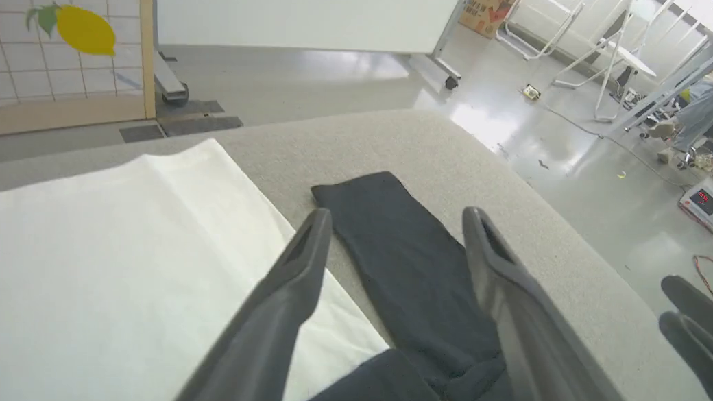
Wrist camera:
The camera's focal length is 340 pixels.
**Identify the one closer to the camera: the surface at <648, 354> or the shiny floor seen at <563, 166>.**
the surface at <648, 354>

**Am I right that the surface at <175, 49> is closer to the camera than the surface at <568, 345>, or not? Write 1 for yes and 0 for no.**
0

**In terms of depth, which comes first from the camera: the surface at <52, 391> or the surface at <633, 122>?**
the surface at <52, 391>

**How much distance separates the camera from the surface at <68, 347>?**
~17.1 centimetres

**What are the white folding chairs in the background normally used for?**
They are used for sitting on, and can be folded away when not needed.

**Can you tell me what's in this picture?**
A robot's dark gripper fingers reach over a beige surface with a white cloth and a dark cloth on it, while folding chairs and other items stand on a shiny grey floor behind.

